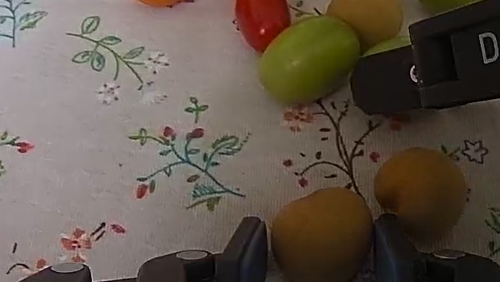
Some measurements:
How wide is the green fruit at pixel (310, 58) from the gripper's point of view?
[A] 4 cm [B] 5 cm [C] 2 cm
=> [A] 4 cm
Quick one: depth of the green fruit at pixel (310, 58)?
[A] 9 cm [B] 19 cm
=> [B] 19 cm
